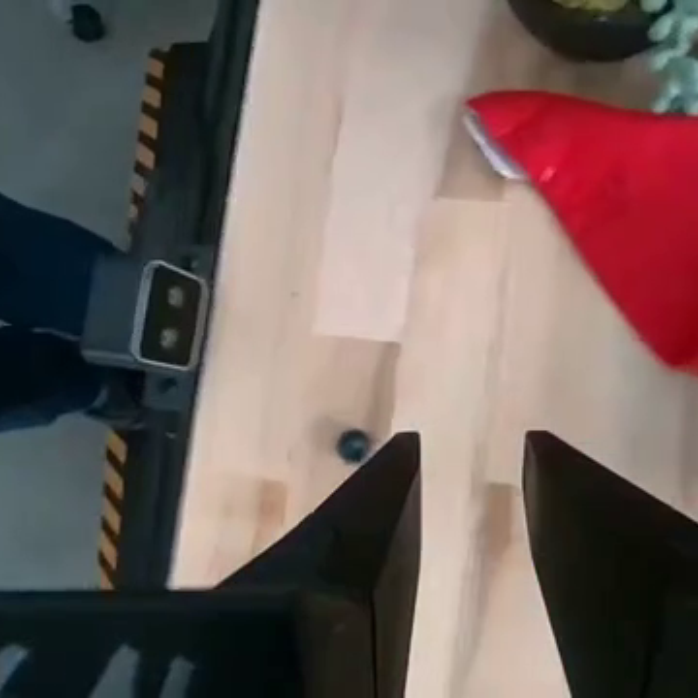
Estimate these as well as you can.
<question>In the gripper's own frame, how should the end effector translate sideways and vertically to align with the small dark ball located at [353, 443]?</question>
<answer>left by 0.040 m, down by 0.079 m</answer>
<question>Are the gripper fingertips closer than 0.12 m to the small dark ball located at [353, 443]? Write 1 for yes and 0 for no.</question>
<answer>0</answer>
